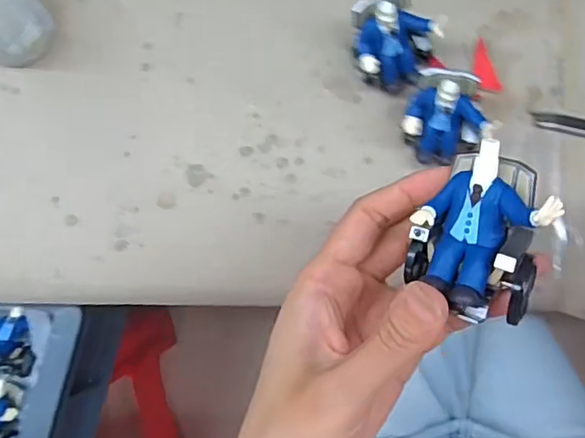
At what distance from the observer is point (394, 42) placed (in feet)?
1.096

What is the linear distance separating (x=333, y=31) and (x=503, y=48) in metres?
0.114

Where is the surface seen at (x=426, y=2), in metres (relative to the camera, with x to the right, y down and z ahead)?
(0.091, -0.145, 0.373)

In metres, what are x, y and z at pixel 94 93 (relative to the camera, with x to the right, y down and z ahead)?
(-0.121, -0.081, 0.395)

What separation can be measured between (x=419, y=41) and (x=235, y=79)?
0.123 m

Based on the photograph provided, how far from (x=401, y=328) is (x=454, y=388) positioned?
33.0cm

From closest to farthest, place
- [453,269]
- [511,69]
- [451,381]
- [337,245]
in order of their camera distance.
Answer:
1. [453,269]
2. [337,245]
3. [511,69]
4. [451,381]

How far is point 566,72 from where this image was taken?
1.171 ft

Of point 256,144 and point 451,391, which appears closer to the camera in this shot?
point 256,144

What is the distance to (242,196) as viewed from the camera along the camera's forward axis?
37.8cm

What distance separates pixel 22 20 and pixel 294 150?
177 millimetres

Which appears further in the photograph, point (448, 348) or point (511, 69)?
point (448, 348)

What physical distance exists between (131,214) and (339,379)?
0.718 feet

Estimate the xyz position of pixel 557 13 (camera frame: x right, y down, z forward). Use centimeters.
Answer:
(18.0, -14.0, 36.4)

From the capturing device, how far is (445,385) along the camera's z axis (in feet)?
1.611

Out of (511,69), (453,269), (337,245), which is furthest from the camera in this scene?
(511,69)

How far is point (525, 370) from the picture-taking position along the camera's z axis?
514 millimetres

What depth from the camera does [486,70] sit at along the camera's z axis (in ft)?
1.187

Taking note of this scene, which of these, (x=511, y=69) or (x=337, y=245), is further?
(x=511, y=69)

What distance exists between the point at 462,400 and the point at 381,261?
313mm

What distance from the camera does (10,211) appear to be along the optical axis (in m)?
0.394

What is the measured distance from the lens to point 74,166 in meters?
0.391

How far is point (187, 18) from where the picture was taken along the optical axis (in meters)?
0.395
